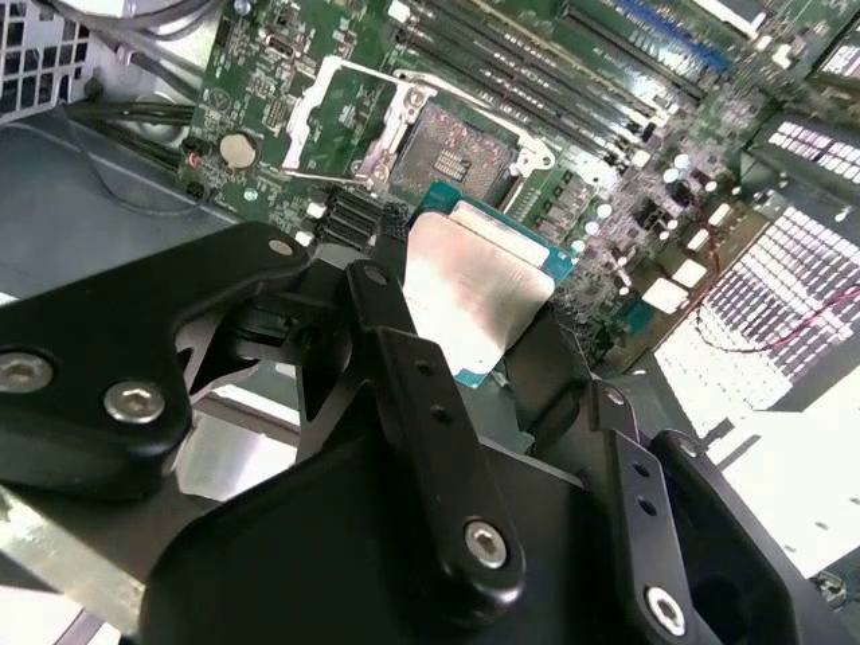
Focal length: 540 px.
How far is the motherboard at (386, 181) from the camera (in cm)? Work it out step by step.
Real size ≈ 33.1 cm
Opposite edges: (182, 181), (738, 181)
Size in pixels = 738 - 182 = 556 px
Depth = focal length × real size / size in pixels = 540 × 33.1 / 556 = 32.1 cm
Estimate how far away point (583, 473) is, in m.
0.096
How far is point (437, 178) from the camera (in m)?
0.316
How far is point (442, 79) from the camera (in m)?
0.287
